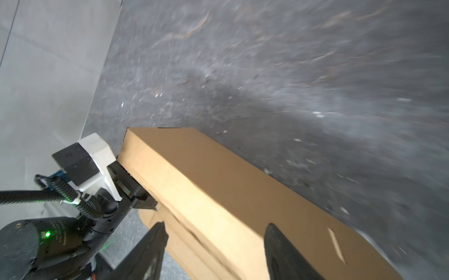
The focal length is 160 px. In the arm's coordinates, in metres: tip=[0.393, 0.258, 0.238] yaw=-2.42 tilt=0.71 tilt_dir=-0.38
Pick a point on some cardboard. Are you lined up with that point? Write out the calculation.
Cardboard: at (222, 200)
Going straight down, the gripper lands at: (238, 204)
Error right in the image ≈ -0.014 m
Error up in the image ≈ 0.005 m
Image right, in the arm's axes = (cos(yaw), sin(yaw)) = (cos(-2.42), sin(-2.42)) = (-0.751, -0.661)
Image up, in the arm's axes = (-sin(yaw), cos(yaw)) = (0.661, -0.751)
Move = error right × image right + error up × image up = -0.014 × (-0.751, -0.661) + 0.005 × (0.661, -0.751) = (0.014, 0.005) m
Target = tip + move = (0.393, 0.258) + (0.014, 0.005) = (0.407, 0.263) m
Length of the move = √(0.014² + 0.005²) = 0.015 m
Lined up (within 0.02 m)? 0.015 < 0.02, so yes
